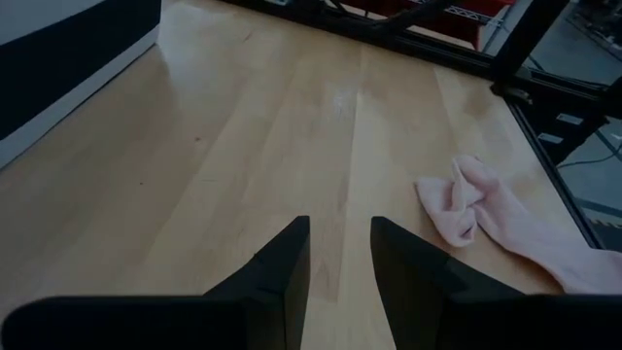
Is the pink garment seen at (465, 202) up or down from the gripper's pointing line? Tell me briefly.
Move the gripper down.
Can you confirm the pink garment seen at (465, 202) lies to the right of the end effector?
yes
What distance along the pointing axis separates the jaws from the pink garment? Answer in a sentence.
The forward distance from the fingertips along the tool axis to the pink garment is 175 mm.
